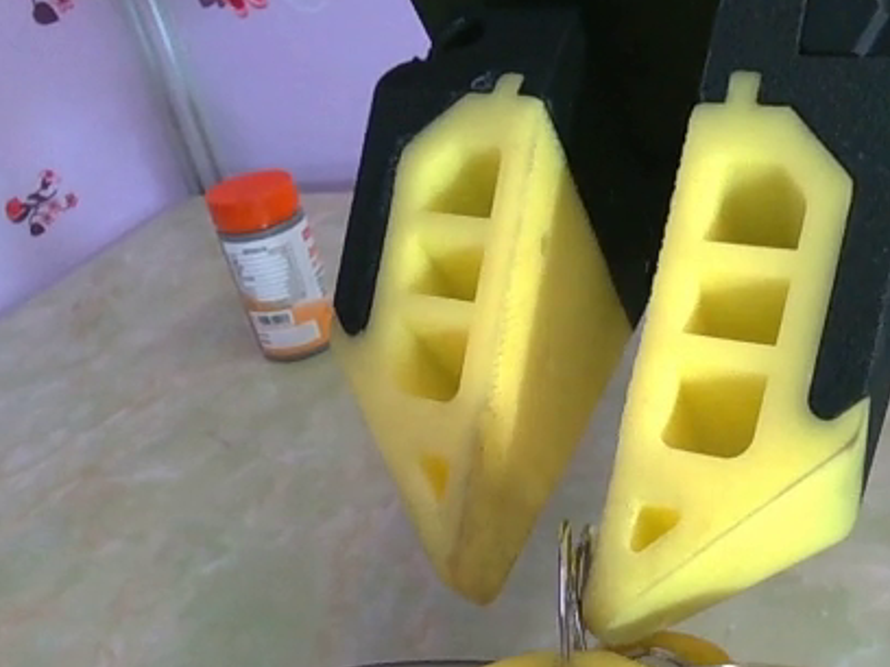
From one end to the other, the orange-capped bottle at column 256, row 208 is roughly 12 centimetres.
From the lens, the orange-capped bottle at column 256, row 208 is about 49 centimetres away.
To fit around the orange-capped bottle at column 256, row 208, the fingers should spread 5 centimetres.
